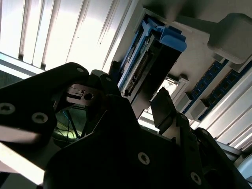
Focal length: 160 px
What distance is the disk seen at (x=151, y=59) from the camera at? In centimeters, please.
11.1 cm
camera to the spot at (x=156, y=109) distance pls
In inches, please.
5.7 in
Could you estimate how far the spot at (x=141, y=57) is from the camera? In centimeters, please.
11.9 cm
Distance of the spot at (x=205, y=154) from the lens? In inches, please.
4.0 in
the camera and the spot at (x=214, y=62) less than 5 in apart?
nope
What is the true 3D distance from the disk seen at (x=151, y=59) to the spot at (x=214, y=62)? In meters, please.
0.200 m
